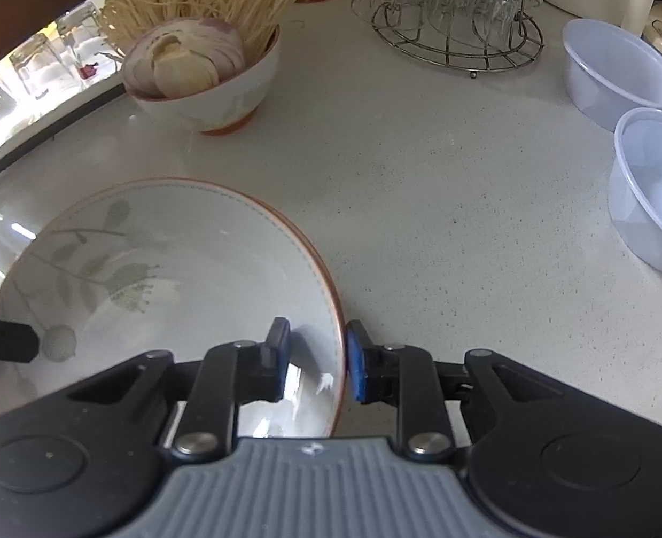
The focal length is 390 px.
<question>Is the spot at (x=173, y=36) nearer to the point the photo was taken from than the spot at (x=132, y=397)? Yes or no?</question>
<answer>no</answer>
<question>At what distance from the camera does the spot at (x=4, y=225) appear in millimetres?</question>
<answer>275 mm</answer>
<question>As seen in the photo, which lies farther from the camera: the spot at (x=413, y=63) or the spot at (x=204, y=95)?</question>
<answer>the spot at (x=413, y=63)</answer>
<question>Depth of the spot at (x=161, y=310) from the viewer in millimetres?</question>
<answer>189 mm</answer>
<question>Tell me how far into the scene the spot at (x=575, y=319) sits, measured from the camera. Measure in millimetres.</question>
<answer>188 mm</answer>
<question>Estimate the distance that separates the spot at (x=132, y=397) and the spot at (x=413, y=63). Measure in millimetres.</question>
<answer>324 mm</answer>
